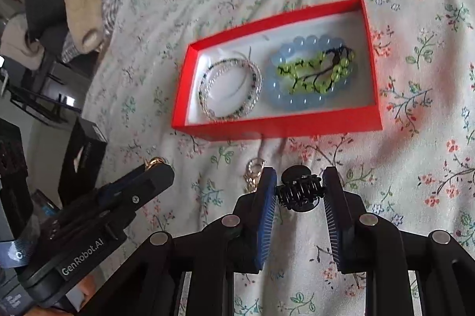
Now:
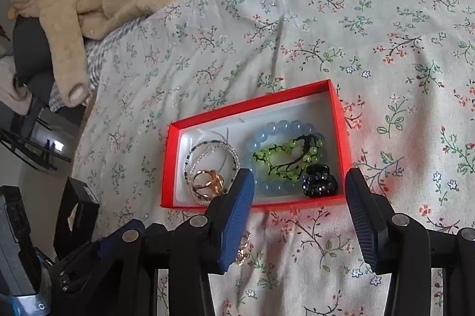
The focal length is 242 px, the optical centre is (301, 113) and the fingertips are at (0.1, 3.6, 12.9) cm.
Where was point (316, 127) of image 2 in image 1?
[346, 42]
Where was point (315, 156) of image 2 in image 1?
[346, 68]
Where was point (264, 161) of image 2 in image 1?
[289, 74]
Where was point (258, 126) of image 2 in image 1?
[284, 42]
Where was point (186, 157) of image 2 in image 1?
[203, 76]
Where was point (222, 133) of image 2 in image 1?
[244, 52]
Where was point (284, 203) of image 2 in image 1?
[311, 113]
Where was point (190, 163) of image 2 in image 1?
[206, 82]
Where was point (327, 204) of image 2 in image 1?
[351, 130]
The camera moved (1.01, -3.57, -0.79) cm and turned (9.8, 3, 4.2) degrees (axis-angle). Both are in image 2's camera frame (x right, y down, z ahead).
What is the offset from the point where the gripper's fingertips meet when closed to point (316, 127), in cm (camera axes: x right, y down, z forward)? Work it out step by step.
In image 1: (346, 42)
Lens distortion: small
With the camera's turn undone = (346, 42) rotated by (-9.8, -3, -4.2) degrees = (328, 83)
Parallax in y = 83 - 127 = -44 px
Pixels from centre = 83 - 113 = -30 px
Depth = (focal length * move down - pixels from centre * move ahead) / parallax = (242 * (-3.57) - (-30) * (-0.79)) / (-44) = (-863.94 - 23.7) / (-44) = -887.64 / (-44) = 20.2 cm
Right of the camera = (x - centre x) * depth / focal length = (316 - 301) * 20.2 / 242 = 1.3 cm
Down from the camera = (y - centre y) * depth / focal length = (127 - 113) * 20.2 / 242 = 1.2 cm
Offset = (right, down, depth) - fingertips = (1.3, 1.2, 20.2) - (0.1, 3.6, 12.9) = (1.2, -2.4, 7.3) cm
Would closing now pinch that exact spot? no
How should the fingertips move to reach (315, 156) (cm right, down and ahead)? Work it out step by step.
In image 1: (346, 68)
Lens distortion: small
With the camera's turn undone = (346, 68) rotated by (-9.8, -3, -4.2) degrees = (330, 107)
Parallax in y = 107 - 156 = -49 px
Pixels from centre = 107 - 113 = -6 px
Depth = (focal length * move down - pixels from centre * move ahead) / parallax = (242 * (-3.57) - (-6) * (-0.79)) / (-49) = (-863.94 - 4.74) / (-49) = -868.68 / (-49) = 17.7 cm
Right of the camera = (x - centre x) * depth / focal length = (315 - 301) * 17.7 / 242 = 1.0 cm
Down from the camera = (y - centre y) * depth / focal length = (156 - 113) * 17.7 / 242 = 3.1 cm
Offset = (right, down, depth) - fingertips = (1.0, 3.1, 17.7) - (0.1, 3.6, 12.9) = (0.9, -0.5, 4.8) cm
Would closing now pinch that exact spot? no
